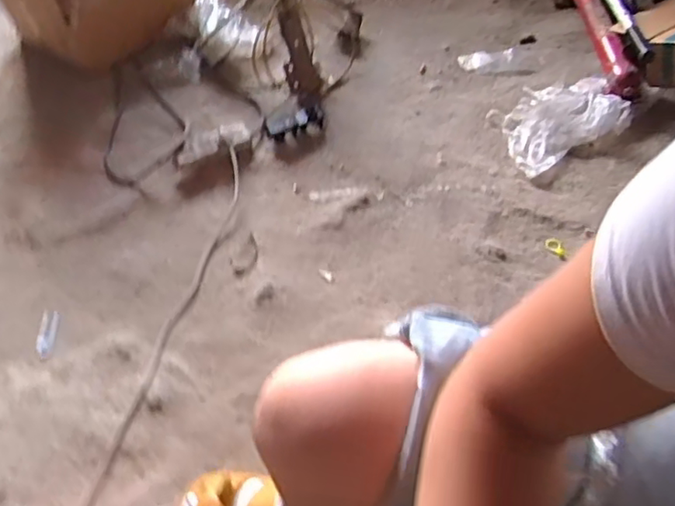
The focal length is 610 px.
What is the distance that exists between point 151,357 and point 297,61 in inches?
30.58

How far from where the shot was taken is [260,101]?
1.48m

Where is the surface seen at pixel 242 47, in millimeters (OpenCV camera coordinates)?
(-243, -526, 1565)

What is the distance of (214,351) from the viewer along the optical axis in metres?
1.04

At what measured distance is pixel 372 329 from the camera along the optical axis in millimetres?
1014

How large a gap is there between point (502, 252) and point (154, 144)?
2.576ft

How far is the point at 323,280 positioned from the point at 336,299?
0.167 feet

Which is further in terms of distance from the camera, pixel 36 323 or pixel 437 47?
pixel 437 47

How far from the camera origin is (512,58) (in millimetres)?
1478

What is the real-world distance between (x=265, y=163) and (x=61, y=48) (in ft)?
2.48

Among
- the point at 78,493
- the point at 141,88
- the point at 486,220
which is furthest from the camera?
the point at 141,88

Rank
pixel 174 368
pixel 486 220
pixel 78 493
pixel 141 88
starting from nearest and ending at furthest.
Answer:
1. pixel 78 493
2. pixel 174 368
3. pixel 486 220
4. pixel 141 88

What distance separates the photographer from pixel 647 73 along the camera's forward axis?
1.26 metres

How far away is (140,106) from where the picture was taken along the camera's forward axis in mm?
1446

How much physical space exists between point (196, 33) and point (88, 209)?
0.62 m

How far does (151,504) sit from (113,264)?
0.47 meters

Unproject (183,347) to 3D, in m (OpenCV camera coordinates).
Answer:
(-0.263, 0.161, 1.044)

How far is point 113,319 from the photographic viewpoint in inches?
42.77

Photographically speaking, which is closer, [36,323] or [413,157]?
[36,323]

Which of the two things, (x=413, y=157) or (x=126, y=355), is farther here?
(x=413, y=157)

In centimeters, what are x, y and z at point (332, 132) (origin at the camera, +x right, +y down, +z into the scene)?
(-1.0, -25.9, 130.9)

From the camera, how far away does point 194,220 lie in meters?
1.21

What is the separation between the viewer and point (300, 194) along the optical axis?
125.2cm
